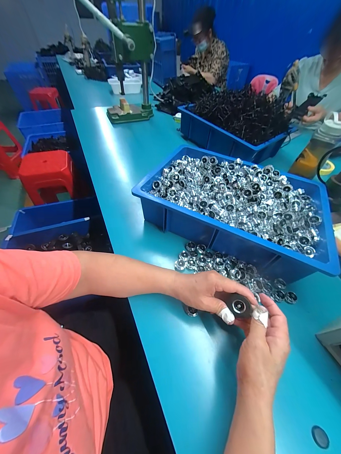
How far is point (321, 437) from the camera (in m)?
0.236
